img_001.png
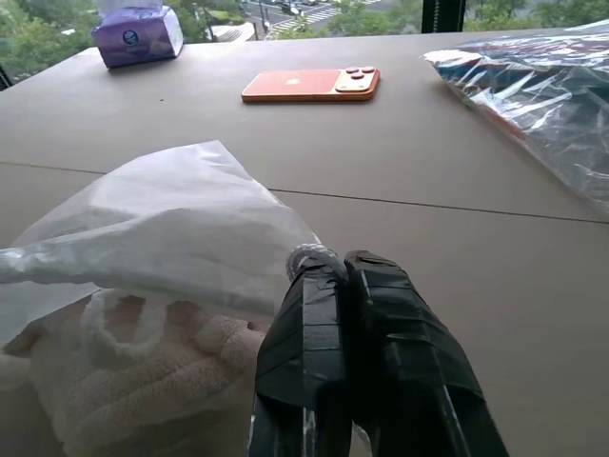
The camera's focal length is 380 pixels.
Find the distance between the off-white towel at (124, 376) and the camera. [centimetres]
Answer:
That's 13.7 cm.
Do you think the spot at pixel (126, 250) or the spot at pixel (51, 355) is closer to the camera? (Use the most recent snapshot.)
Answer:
The spot at pixel (126, 250) is in front.
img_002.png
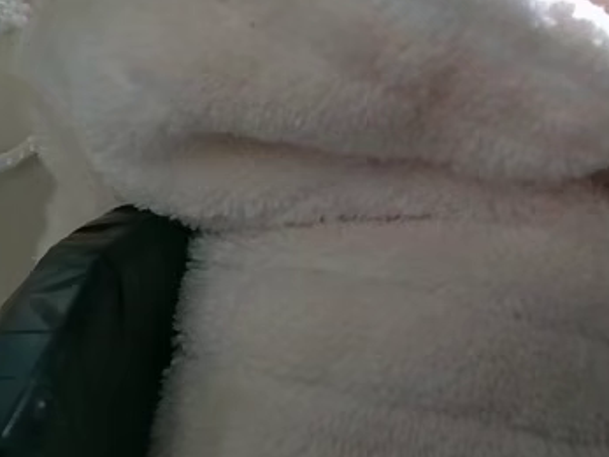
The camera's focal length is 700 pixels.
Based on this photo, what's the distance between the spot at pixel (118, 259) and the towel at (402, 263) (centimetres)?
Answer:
Close to 3.1 cm.
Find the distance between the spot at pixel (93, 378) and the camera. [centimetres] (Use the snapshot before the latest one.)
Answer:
About 14.0 cm.
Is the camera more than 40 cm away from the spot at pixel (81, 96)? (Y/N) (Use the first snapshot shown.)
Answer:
Y
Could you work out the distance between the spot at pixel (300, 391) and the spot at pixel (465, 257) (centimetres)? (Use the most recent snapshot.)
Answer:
Looks like 2.2 cm.
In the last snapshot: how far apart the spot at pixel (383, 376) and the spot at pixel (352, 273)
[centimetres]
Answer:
~1.1 cm
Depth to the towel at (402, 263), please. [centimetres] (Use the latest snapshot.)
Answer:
I'd estimate 7.5 cm.
